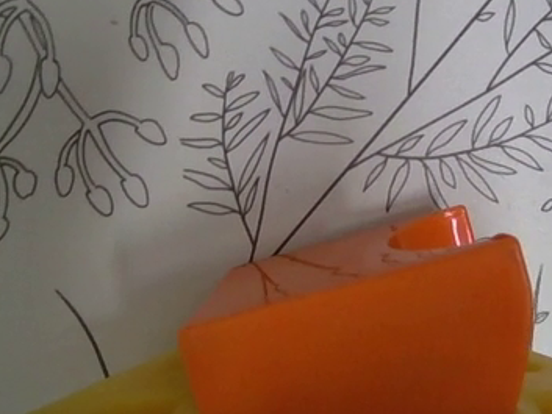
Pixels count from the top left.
### What's the depth to the spot at column 448, row 121? Report lengths in mm. A rough figure will do.
99 millimetres

### Can you tell how far the spot at column 263, row 278 is from the camera? Report lengths in mm. A rough figure will do.
82 millimetres

### In the actual world, the spot at column 546, row 241 is how far from the spot at column 260, row 263? Report lengths in mm. A rough figure will do.
49 millimetres

